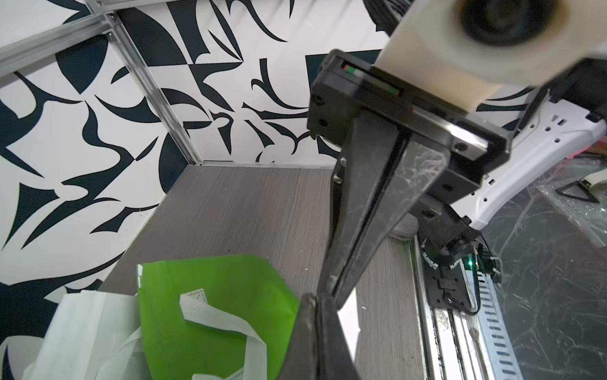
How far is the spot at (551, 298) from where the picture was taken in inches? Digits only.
15.7
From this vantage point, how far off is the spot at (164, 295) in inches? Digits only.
11.1
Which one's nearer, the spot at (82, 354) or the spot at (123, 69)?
spot at (82, 354)
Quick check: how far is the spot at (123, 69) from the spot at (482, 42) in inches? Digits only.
32.7
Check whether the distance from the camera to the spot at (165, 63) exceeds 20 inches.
Yes
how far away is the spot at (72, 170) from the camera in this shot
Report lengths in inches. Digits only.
21.3
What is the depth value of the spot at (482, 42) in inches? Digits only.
2.4
